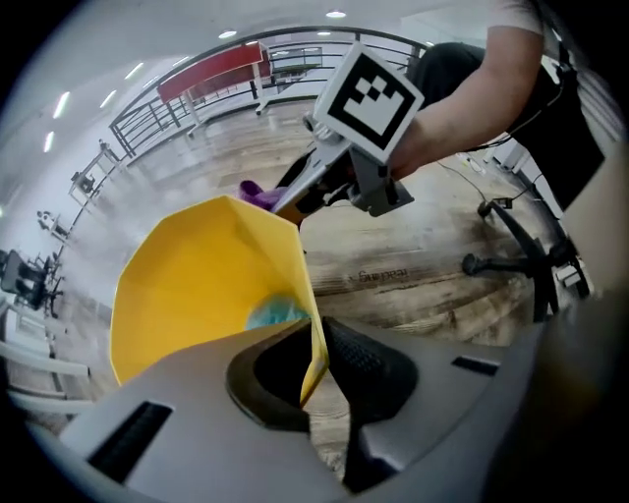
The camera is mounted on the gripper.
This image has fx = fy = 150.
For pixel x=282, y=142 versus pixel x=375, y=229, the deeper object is pixel x=282, y=142.
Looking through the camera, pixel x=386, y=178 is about 117 millimetres away.
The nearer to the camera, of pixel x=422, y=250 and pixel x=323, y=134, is pixel x=323, y=134.
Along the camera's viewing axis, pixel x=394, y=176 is 152 millimetres out.
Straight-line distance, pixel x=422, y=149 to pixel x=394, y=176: 43 millimetres.
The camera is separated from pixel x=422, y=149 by 120 millimetres.
